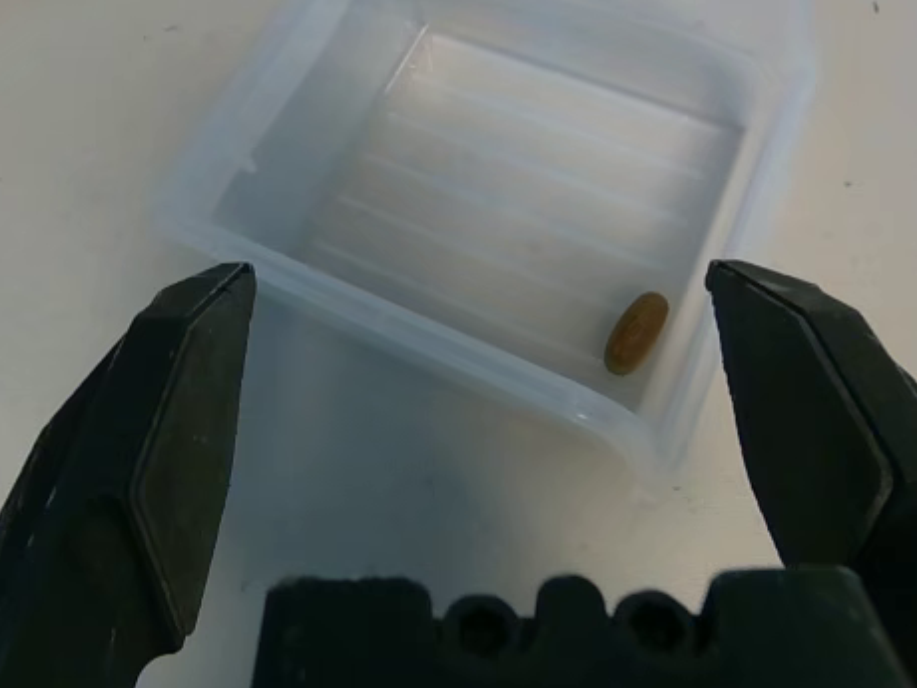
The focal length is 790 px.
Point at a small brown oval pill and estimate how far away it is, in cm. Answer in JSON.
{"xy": [638, 328], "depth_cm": 13.8}
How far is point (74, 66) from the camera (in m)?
0.199
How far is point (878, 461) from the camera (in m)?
0.077
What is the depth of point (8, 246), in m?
0.175
